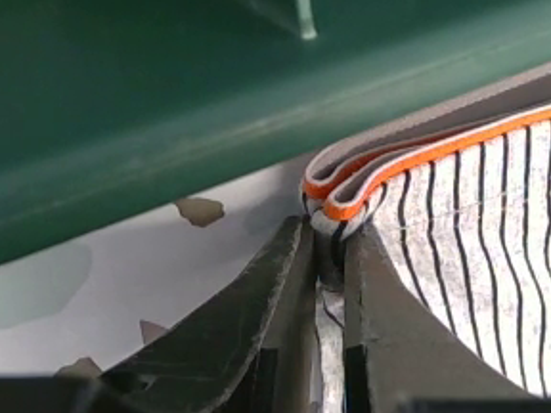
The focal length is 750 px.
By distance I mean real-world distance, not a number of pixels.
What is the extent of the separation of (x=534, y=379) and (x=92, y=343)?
0.120m

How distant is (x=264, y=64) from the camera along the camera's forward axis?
50 millimetres

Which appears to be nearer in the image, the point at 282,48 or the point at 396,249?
the point at 282,48

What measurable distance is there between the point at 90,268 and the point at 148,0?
0.083m

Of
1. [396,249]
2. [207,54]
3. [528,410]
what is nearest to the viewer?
[528,410]

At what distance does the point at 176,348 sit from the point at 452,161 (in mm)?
90

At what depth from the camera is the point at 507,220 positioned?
0.174 metres

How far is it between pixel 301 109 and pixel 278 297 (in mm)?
60

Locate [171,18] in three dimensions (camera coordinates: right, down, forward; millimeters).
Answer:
(-9, -16, 62)

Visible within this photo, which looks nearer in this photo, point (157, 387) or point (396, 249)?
point (157, 387)

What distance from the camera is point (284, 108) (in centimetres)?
4.8

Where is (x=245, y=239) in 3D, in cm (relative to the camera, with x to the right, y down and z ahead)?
(-0.6, 0.6, 15.2)

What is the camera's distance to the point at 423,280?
0.171m

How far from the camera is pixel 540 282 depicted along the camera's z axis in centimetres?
18.7

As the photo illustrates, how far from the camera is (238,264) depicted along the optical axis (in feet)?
0.506

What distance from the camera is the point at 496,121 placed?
160 millimetres

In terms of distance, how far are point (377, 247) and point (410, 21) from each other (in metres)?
0.077

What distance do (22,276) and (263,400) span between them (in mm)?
61

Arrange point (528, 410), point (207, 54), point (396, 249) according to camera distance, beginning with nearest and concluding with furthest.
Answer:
1. point (528, 410)
2. point (207, 54)
3. point (396, 249)

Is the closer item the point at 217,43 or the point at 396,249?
the point at 217,43

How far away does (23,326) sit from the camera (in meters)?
0.140

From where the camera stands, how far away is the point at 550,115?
0.164 m

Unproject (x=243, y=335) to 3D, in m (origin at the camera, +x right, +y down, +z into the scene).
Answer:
(-0.003, 0.015, 0.091)
